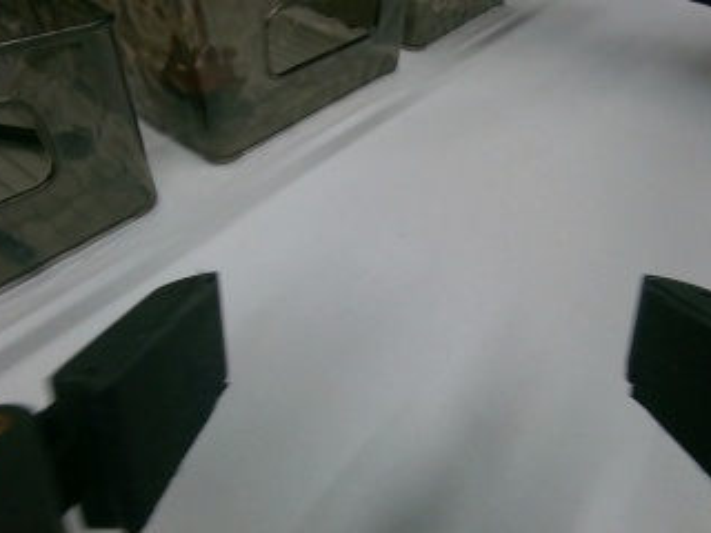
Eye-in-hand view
Operator: Is pixel (x=525, y=67) less than 0.1 m from the camera?
Robot: nope
Operator: Find the depth of pixel (x=489, y=232). No need to be exact.
Robot: roughly 0.22 m
Operator: quick q: pixel (x=663, y=129) farther from cam than pixel (x=187, y=336)?
Robot: yep
Operator: Are the camera and pixel (x=285, y=418) separated by more than 0.1 m?
Robot: yep
